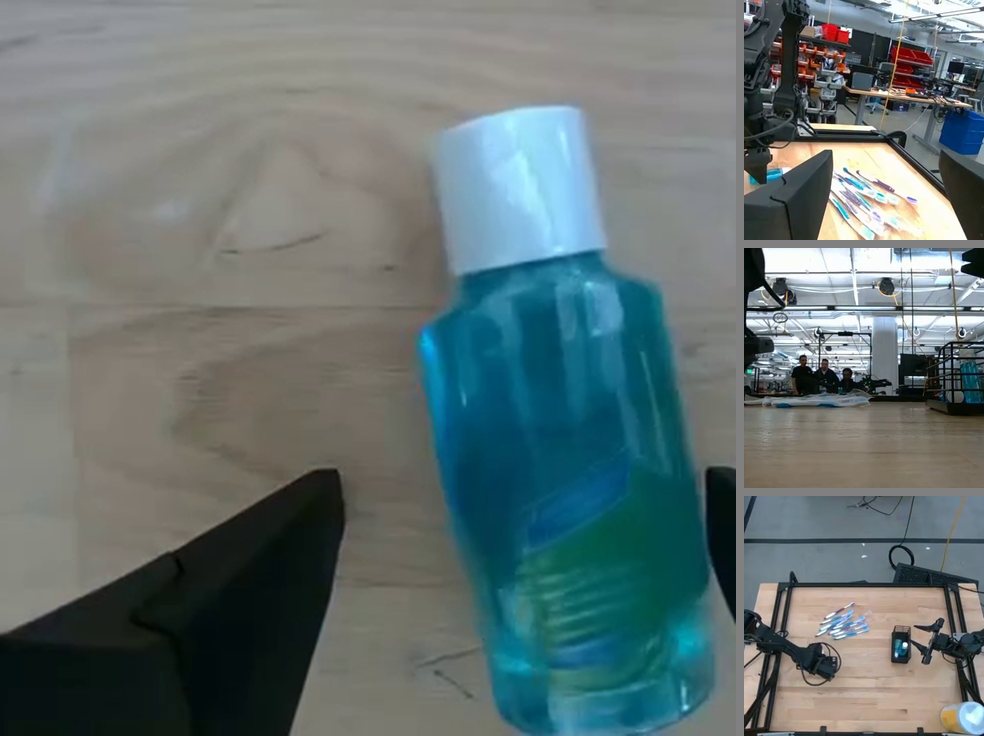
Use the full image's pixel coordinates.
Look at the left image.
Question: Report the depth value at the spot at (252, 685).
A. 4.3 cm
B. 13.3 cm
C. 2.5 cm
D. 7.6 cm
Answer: D. 7.6 cm

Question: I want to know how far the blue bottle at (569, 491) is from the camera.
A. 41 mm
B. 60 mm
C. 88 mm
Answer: C. 88 mm

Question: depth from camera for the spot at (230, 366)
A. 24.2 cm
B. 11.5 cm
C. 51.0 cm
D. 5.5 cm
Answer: B. 11.5 cm

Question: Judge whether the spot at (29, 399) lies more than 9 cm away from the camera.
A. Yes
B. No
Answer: A. Yes

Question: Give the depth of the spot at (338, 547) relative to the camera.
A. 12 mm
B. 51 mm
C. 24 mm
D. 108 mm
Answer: D. 108 mm

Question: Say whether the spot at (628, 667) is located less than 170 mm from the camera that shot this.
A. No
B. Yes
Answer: B. Yes

